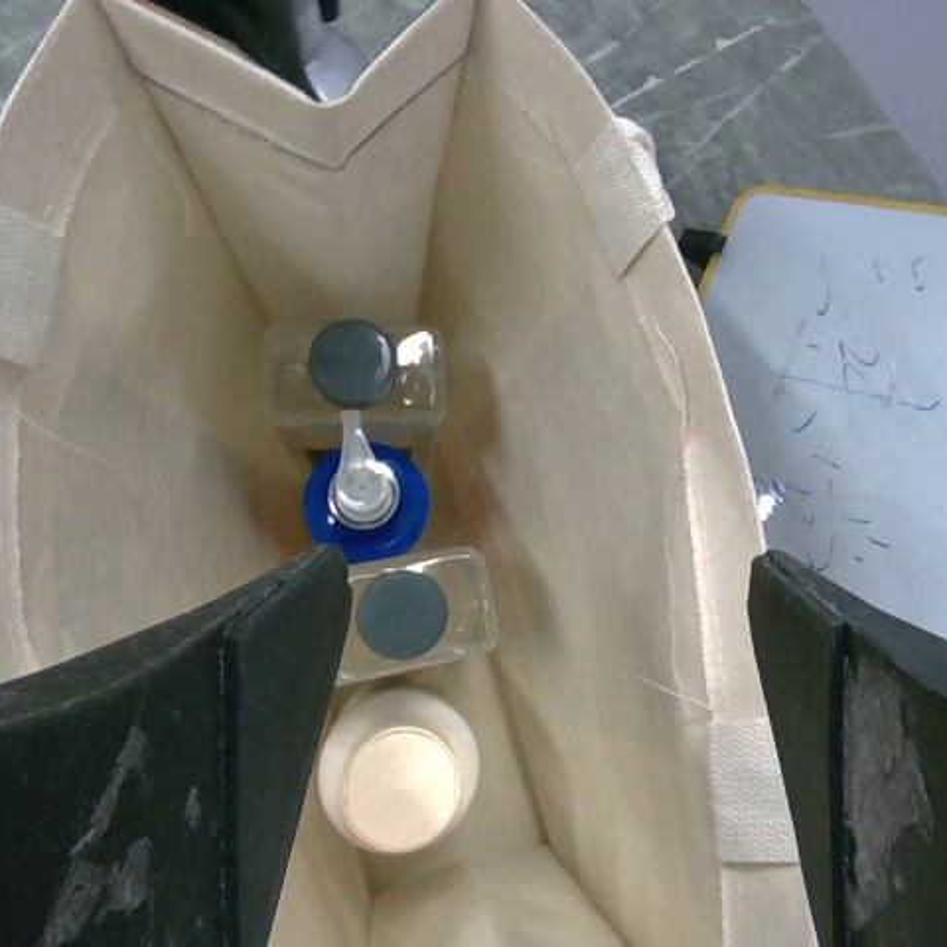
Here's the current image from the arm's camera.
[INFO] sensor-to-canvas bag distance: 26.3cm
[INFO] object width the dark cap at pixel <352, 354>: 3.4cm
